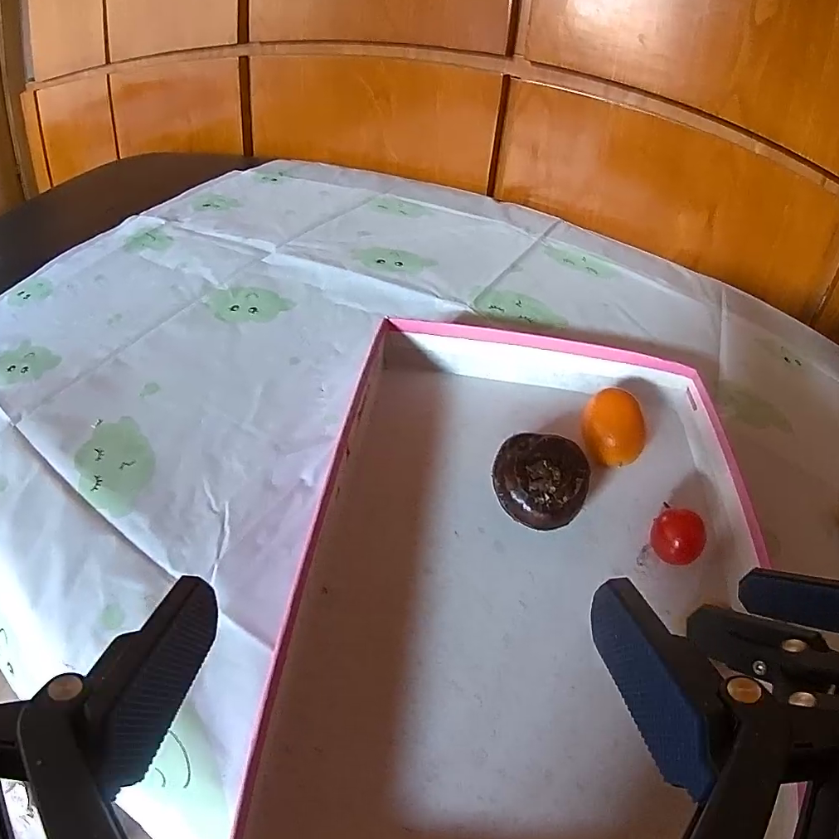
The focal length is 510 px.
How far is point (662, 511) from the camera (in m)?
0.219
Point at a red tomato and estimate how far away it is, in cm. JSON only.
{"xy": [679, 535], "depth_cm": 19.0}
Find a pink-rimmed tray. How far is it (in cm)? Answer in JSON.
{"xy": [325, 515], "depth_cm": 18.8}
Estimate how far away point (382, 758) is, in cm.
14.4
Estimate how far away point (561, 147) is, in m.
0.449
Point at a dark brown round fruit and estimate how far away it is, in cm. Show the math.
Position in the image: (540, 480)
Edges: (491, 476), (589, 487)
Span in pixels = √((589 − 491)² + (487 − 476)²) = 99 px
Actual span ≈ 4.2 cm
Depth = focal length × actual span ÷ span in pixels = 510 × 4.2 ÷ 99 = 21.6 cm
